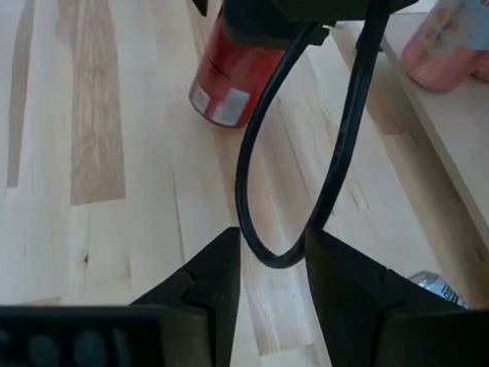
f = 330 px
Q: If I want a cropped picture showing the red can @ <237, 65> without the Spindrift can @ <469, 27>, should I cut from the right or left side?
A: right
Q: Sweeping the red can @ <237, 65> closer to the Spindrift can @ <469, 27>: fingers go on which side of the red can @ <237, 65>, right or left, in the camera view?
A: left
